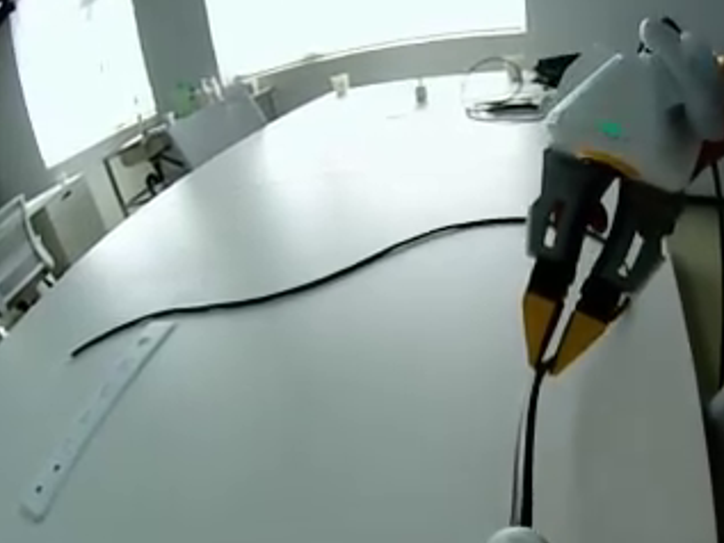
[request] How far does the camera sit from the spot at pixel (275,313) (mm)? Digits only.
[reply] 535
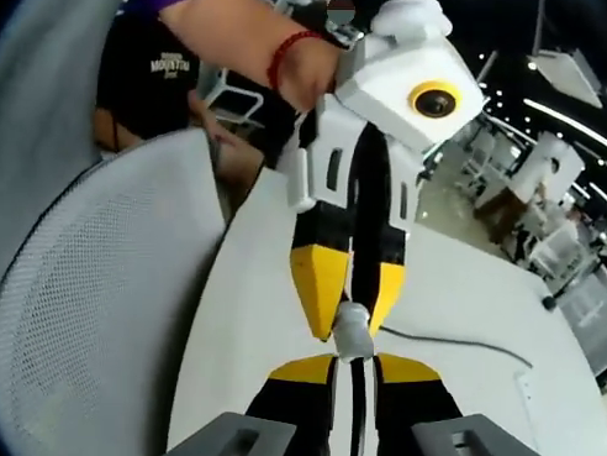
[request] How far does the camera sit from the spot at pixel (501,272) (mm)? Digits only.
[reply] 658
